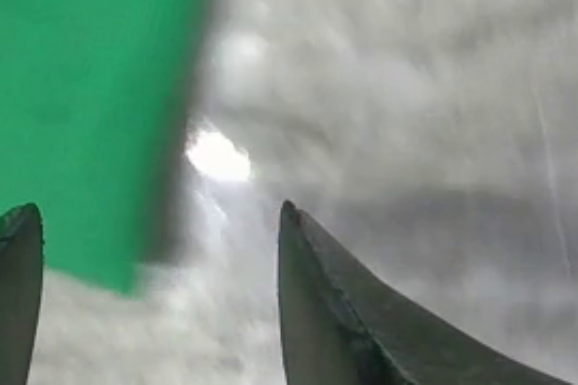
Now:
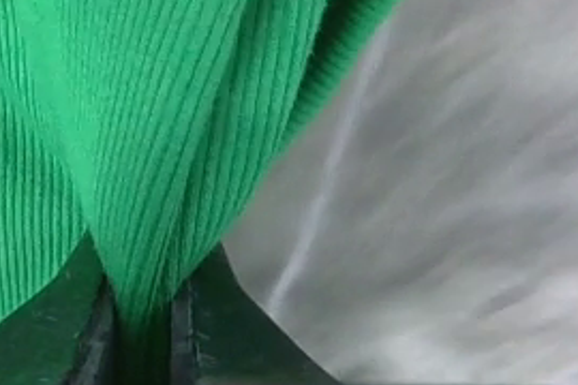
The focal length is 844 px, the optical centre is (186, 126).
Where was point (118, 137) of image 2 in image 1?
moved
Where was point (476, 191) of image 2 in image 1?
out of view
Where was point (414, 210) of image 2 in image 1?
out of view
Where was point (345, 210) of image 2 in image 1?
out of view
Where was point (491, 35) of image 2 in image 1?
out of view
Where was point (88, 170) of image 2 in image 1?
moved
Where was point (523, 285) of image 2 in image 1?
out of view
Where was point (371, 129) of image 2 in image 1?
out of view
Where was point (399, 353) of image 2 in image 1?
out of view
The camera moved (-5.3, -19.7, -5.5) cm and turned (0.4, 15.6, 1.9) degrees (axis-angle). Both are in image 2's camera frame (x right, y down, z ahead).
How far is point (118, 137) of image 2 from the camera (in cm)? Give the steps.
Same point in image 1: it moved, so can't triangulate
Estimated depth ≈ 12.1 cm
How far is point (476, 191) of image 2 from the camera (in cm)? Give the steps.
Same point in image 1: out of view, so can't triangulate
Estimated depth ≈ 18.6 cm
